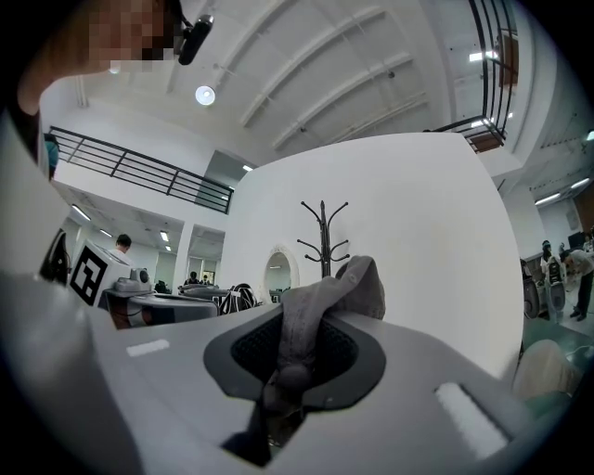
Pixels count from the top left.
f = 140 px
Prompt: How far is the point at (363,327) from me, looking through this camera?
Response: 0.073 m

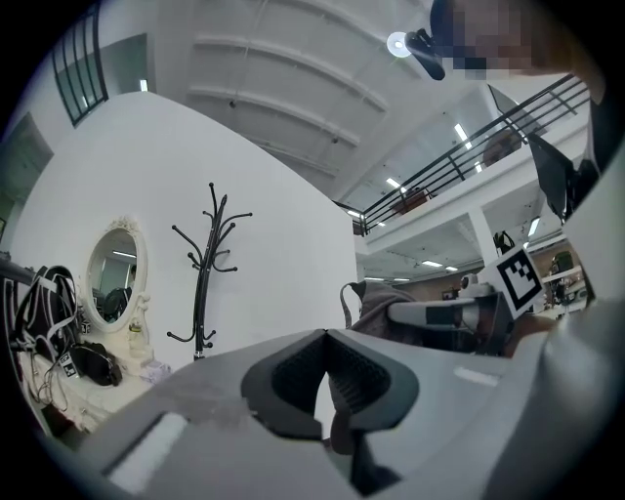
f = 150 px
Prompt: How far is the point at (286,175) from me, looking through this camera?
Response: 1.239 m

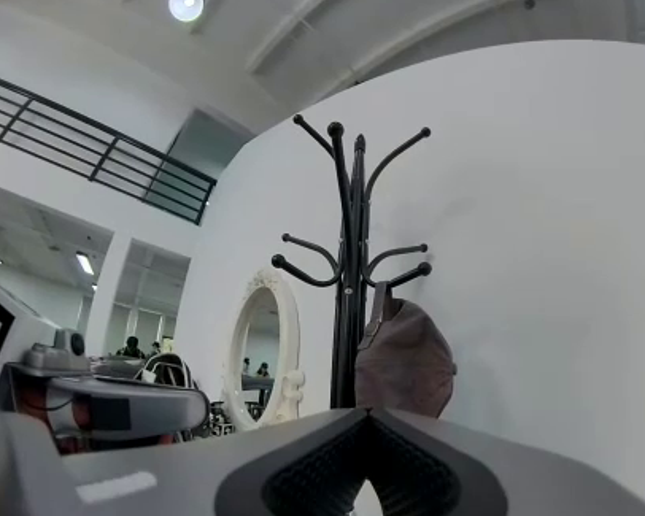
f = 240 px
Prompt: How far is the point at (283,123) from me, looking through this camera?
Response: 2.098 m

